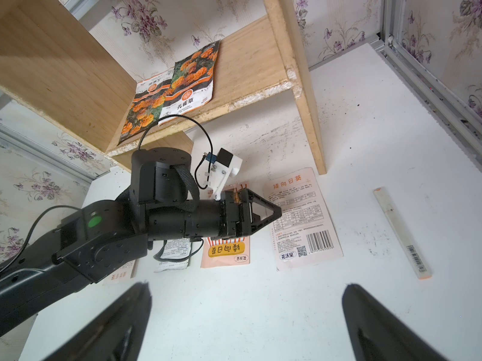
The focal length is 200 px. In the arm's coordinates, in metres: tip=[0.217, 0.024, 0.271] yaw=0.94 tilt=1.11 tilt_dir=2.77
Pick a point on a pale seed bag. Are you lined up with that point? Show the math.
Pale seed bag: at (305, 219)
Going straight down, the gripper lands at: (325, 314)
Error right in the image ~ -0.008 m
Error up in the image ~ 0.139 m
Image right, in the arm's axes = (cos(yaw), sin(yaw)) = (cos(0.94), sin(0.94)) = (0.590, 0.808)
Image up, in the arm's axes = (-sin(yaw), cos(yaw)) = (-0.808, 0.590)
Move = error right * image right + error up * image up = -0.008 * (0.590, 0.808) + 0.139 * (-0.808, 0.590) = (-0.117, 0.076) m
Goal = tip + move = (0.217, 0.024) + (-0.117, 0.076) = (0.100, 0.100) m
Length of the move = sqrt((-0.117)**2 + 0.076**2) = 0.140 m
Lined up (within 0.02 m)? 0.140 >= 0.02, so no
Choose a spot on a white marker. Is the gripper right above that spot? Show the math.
White marker: at (401, 233)
Going straight down, the gripper lands at: (325, 314)
Error right in the image ~ 0.126 m
Error up in the image ~ 0.094 m
Image right, in the arm's axes = (cos(yaw), sin(yaw)) = (cos(0.94), sin(0.94)) = (0.590, 0.808)
Image up, in the arm's axes = (-sin(yaw), cos(yaw)) = (-0.808, 0.590)
Move = error right * image right + error up * image up = 0.126 * (0.590, 0.808) + 0.094 * (-0.808, 0.590) = (-0.002, 0.157) m
Goal = tip + move = (0.217, 0.024) + (-0.002, 0.157) = (0.215, 0.181) m
Length of the move = sqrt((-0.002)**2 + 0.157**2) = 0.157 m
Lined up (within 0.02 m)? 0.157 >= 0.02, so no
